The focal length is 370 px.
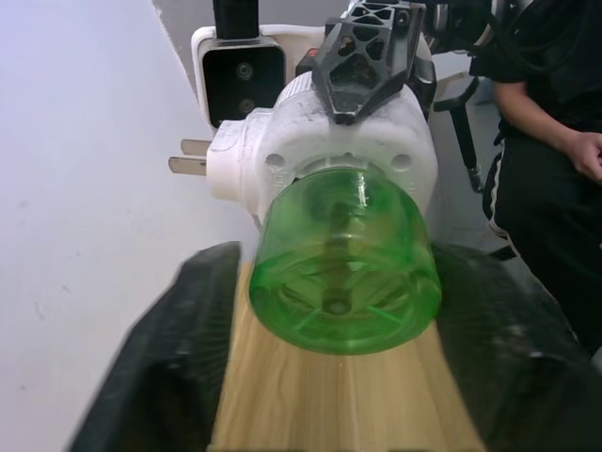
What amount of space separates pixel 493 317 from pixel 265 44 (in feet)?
0.507

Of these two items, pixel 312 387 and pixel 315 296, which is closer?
pixel 315 296

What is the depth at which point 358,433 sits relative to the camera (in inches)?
11.20

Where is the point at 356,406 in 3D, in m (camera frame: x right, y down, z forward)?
(0.049, 0.154, 0.306)

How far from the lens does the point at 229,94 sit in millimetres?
182

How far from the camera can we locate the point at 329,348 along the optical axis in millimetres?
89

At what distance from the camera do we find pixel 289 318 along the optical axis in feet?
0.283

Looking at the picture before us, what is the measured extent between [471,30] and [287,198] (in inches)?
12.82

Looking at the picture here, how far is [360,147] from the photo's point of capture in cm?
9.9

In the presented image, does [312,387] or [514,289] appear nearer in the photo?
[514,289]

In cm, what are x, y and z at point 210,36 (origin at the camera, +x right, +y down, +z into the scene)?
(-4.1, -8.7, 17.7)

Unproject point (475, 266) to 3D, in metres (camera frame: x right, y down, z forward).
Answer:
(0.039, 0.010, 0.081)

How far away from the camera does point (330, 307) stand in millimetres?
85

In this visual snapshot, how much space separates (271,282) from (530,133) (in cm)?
105.1

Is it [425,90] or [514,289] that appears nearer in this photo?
[514,289]

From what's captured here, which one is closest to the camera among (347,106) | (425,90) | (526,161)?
(347,106)

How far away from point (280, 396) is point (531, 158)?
0.895 meters

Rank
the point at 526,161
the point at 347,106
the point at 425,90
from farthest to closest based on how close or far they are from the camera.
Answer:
the point at 526,161 > the point at 425,90 > the point at 347,106

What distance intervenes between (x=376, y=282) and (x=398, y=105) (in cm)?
5.3

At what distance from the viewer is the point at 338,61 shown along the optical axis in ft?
0.349

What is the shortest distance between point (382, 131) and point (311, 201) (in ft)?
0.090

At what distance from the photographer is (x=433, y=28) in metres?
0.302

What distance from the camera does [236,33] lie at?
17.5 cm
